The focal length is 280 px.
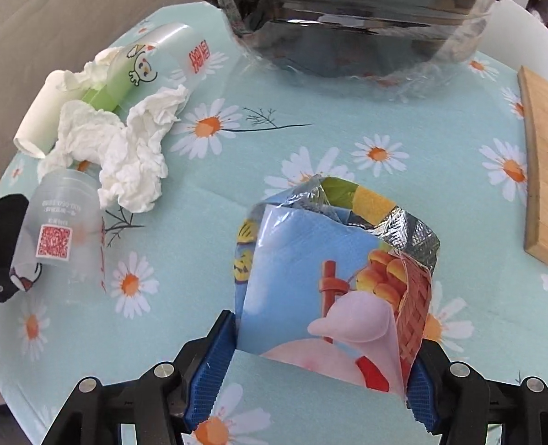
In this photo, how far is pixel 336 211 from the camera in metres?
0.098

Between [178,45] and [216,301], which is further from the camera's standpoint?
[178,45]

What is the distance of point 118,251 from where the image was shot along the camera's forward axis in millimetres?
176

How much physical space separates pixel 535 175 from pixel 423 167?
9.8cm

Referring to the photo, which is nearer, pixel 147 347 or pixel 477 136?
pixel 147 347

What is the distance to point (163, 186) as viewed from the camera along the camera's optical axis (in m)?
0.191

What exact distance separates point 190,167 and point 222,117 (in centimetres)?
5.0

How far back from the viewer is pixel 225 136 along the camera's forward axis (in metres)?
0.201

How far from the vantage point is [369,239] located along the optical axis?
9.1 centimetres

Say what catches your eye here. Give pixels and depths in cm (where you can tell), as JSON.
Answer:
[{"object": "black-lined trash bin", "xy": [355, 0]}, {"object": "torn snack wrapper", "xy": [332, 279], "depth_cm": 9.1}]

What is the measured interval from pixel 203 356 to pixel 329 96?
0.199 metres

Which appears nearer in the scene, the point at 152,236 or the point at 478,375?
the point at 478,375

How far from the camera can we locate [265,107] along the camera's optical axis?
20.9 cm

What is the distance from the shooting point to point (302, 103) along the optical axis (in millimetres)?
205

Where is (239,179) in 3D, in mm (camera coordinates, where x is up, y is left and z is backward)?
(28, 23, -183)

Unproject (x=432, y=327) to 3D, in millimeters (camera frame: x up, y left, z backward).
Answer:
(-56, -85, -127)

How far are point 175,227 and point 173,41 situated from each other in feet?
0.482

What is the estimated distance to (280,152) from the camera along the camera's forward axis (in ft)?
0.615
